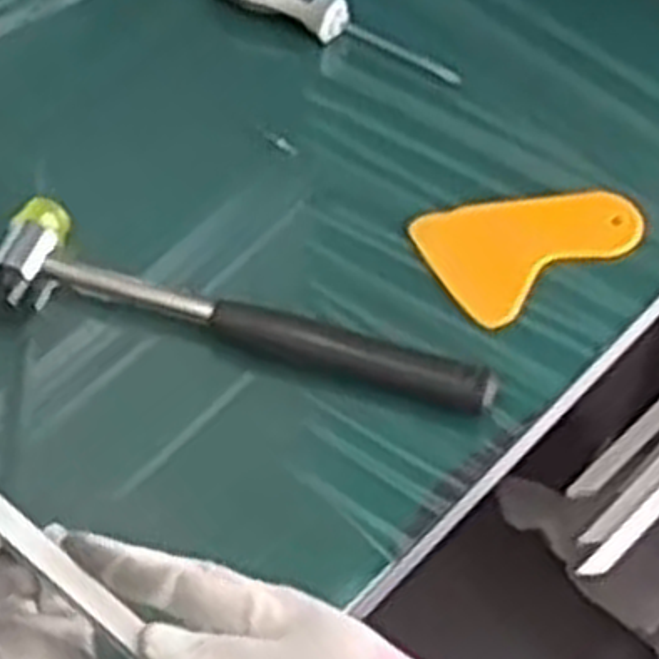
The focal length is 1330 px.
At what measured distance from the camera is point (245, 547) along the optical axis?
718mm

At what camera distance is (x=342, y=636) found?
46.8cm

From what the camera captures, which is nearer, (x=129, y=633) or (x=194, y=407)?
(x=129, y=633)

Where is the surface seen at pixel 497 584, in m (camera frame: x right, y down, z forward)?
(0.161, 0.244, 1.274)

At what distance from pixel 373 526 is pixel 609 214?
0.662 ft

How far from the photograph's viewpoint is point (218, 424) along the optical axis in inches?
28.09

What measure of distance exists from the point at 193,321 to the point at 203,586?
0.543 feet

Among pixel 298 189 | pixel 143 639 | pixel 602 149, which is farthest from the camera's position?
pixel 298 189

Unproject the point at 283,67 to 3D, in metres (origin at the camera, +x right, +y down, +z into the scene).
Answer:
(-0.034, -0.187, 0.978)

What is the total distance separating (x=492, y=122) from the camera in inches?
35.10

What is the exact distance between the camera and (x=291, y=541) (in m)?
0.720

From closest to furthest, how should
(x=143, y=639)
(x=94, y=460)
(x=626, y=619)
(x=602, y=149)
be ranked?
(x=143, y=639) → (x=94, y=460) → (x=602, y=149) → (x=626, y=619)

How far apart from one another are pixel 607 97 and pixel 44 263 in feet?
1.185

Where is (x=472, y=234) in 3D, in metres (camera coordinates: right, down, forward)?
(0.068, -0.045, 0.657)

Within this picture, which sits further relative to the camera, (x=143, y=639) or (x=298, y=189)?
(x=298, y=189)

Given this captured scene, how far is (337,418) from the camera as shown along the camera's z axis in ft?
2.334

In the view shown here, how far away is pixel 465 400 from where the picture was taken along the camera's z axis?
0.597 meters

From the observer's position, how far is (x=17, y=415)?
2.268 ft

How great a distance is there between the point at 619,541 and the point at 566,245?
0.624 feet

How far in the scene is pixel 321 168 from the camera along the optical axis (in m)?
1.028

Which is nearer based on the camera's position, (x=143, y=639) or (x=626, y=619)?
(x=143, y=639)

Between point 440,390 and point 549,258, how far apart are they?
98 mm

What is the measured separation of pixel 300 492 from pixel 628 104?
29.8 cm
